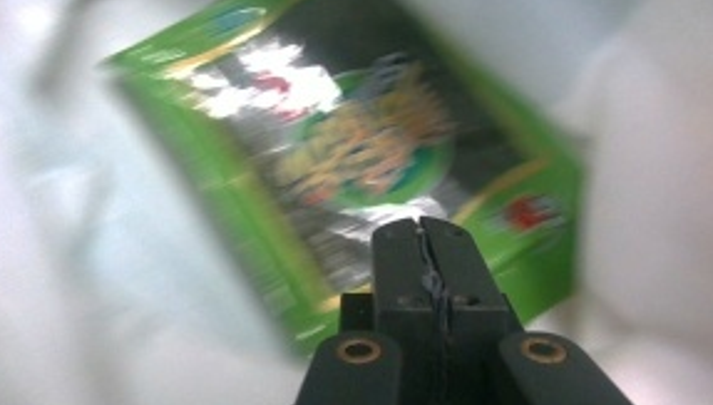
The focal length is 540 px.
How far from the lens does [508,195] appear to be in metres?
0.172

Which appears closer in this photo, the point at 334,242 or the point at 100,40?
the point at 334,242

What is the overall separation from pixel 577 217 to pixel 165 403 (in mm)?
142

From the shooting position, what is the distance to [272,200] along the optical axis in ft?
0.547

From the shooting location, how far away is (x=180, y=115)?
17.1 cm

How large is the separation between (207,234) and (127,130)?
0.048 m

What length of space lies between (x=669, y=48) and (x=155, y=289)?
7.88 inches

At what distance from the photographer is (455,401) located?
7.8 centimetres

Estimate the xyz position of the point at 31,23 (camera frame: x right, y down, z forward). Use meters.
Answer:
(-0.115, -0.063, 0.197)

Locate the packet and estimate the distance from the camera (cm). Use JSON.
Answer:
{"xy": [344, 170], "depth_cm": 17.3}

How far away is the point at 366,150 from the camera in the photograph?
0.578 feet

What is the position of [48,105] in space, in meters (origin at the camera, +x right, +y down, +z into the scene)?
(-0.106, -0.033, 0.190)

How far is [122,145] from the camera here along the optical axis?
0.189 m

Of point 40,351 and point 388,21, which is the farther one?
point 388,21

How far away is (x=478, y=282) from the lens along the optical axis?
84 millimetres

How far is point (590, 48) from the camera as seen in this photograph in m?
0.192

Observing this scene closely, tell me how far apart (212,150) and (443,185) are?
0.240 feet
